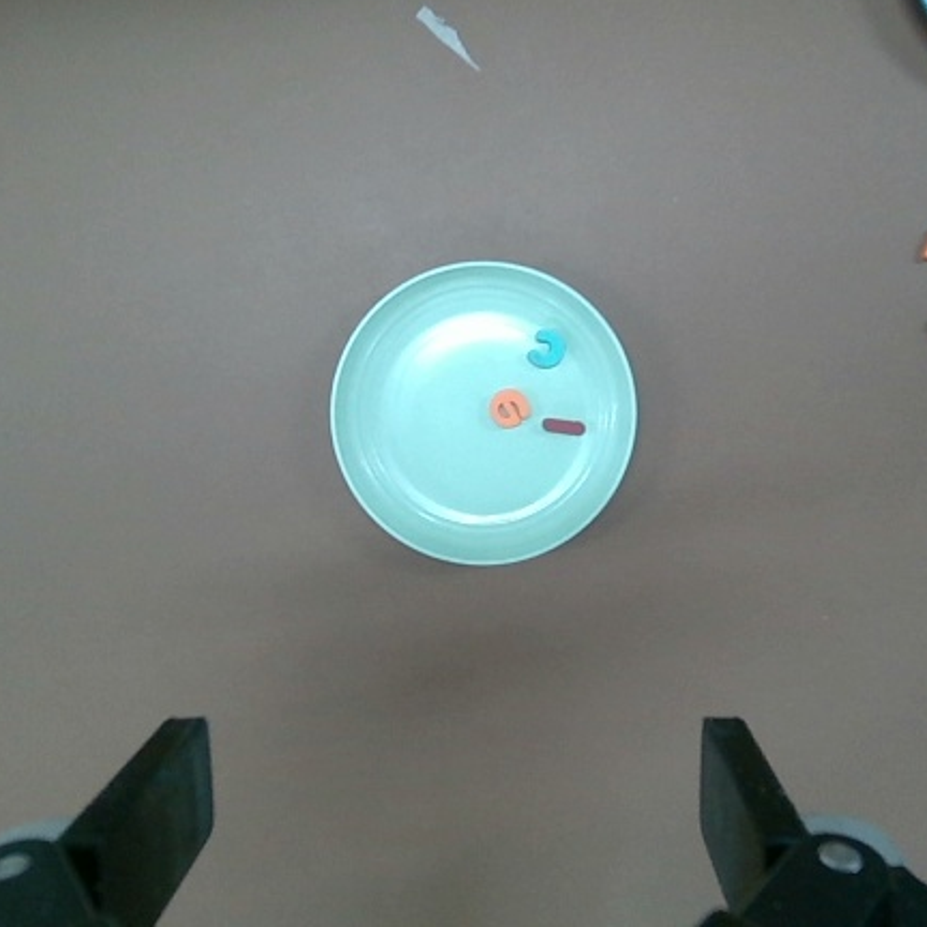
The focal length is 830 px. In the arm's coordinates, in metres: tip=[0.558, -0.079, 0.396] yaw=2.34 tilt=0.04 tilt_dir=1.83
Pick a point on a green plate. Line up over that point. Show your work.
Green plate: pixel (468, 488)
Spot straight below the gripper: (474, 451)
Gap right in the picture ≈ -0.005 m
Gap up in the picture ≈ -0.025 m
Picture right, in the arm's axes = (cos(yaw), sin(yaw)) = (cos(2.34), sin(2.34)) = (-0.696, 0.718)
Picture up, in the arm's axes = (-sin(yaw), cos(yaw)) = (-0.718, -0.696)
Move = gap right * picture right + gap up * picture up = -0.005 * (-0.696, 0.718) + (-0.025) * (-0.718, -0.696) = (0.021, 0.014) m
Target = tip + move = (0.558, -0.079) + (0.021, 0.014) = (0.579, -0.065) m
Distance to move = sqrt(0.021^2 + 0.014^2) = 0.025 m
Lined up to begin with (within 0.02 m)? 0.025 >= 0.02, so no
